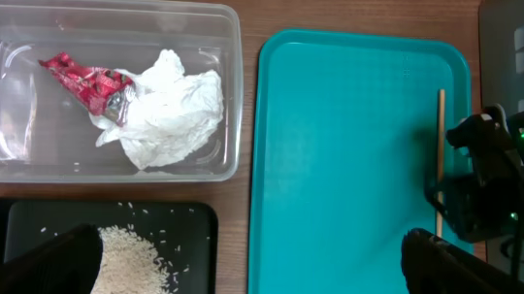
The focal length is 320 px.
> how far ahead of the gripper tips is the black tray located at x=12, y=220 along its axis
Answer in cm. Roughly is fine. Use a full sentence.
In the pointing direction, the distance still to close between the jaws and the black tray located at x=12, y=220 is 22 centimeters.
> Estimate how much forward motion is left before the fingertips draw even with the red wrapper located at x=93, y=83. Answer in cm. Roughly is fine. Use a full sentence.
The forward distance from the fingertips along the tool axis to the red wrapper located at x=93, y=83 is 28 centimeters.
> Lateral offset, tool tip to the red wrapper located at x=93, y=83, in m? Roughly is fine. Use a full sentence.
The left/right displacement of the red wrapper located at x=93, y=83 relative to the tool tip is 0.18 meters to the left.
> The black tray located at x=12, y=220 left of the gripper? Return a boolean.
true
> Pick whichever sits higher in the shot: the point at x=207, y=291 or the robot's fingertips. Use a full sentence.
In the shot, the robot's fingertips appear higher than the point at x=207, y=291.
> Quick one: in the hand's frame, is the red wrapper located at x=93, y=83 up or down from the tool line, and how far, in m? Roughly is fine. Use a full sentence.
In the tool frame, the vertical correction needed to align with the red wrapper located at x=93, y=83 is 0.04 meters down.
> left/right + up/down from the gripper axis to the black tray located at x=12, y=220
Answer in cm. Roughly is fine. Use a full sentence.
The sideways and vertical offset from the gripper's axis to the black tray located at x=12, y=220 is 30 centimeters to the left and 20 centimeters down.
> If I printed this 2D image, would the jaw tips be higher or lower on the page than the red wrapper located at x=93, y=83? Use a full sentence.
In the 2D image, the jaw tips appear lower than the red wrapper located at x=93, y=83.
